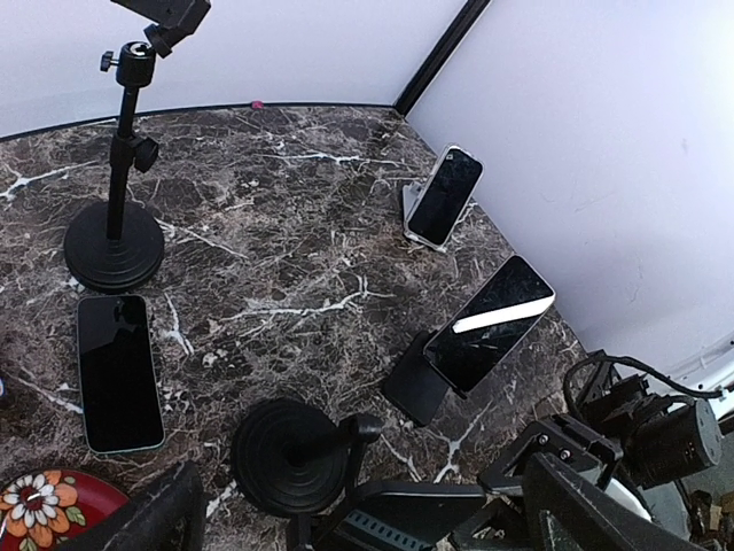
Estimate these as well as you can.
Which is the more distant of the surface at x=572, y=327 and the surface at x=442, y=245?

My answer is the surface at x=572, y=327.

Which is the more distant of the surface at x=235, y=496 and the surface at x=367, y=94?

My answer is the surface at x=367, y=94.

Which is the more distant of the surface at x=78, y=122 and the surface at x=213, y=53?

My answer is the surface at x=213, y=53.

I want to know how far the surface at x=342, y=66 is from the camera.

That's 68.1 cm.

